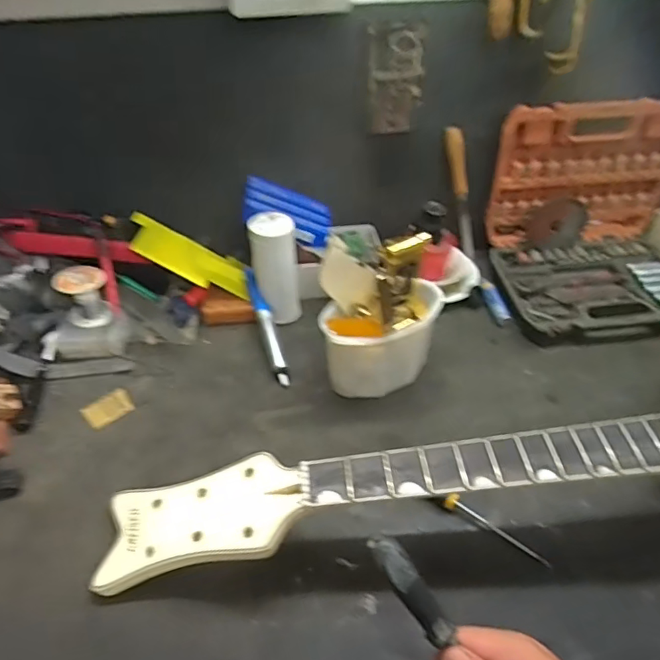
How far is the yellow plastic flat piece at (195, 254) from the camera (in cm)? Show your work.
Opposite edges: (135, 233), (247, 290)
Actual size ≈ 16.2 cm
Size in the image = √((247 - 135)² + (290 - 233)²) = 126 px
Focal length ≈ 520 px
Depth = focal length · actual size / size in the image = 520 · 16.2 / 126 = 66.9 cm
